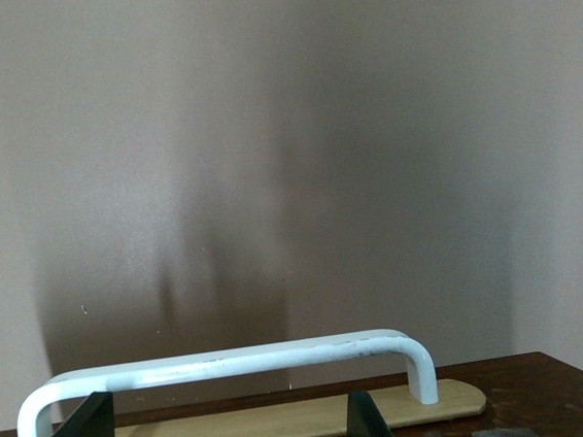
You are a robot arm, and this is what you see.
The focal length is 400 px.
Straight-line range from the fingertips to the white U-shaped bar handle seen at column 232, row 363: 2 cm.
